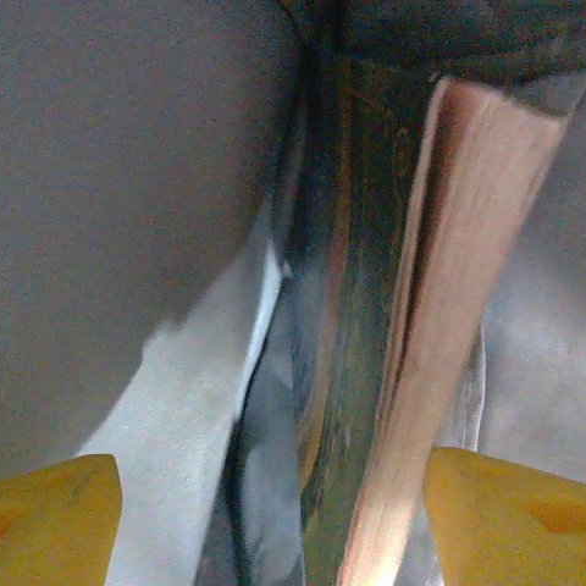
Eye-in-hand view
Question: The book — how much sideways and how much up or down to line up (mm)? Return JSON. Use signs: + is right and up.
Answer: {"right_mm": 25, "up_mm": 44}

